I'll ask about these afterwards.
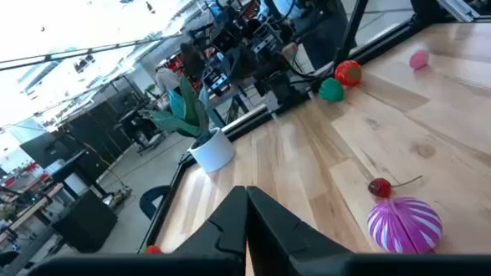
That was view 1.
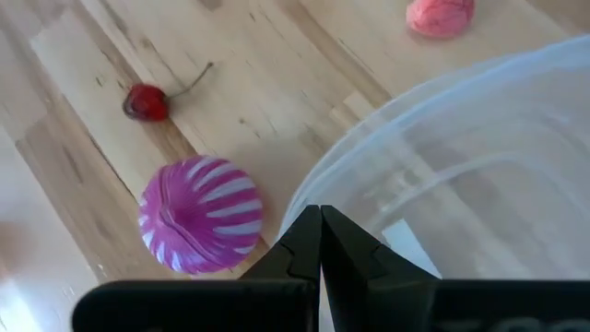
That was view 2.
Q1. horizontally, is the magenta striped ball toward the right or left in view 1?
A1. right

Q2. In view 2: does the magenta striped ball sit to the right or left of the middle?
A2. left

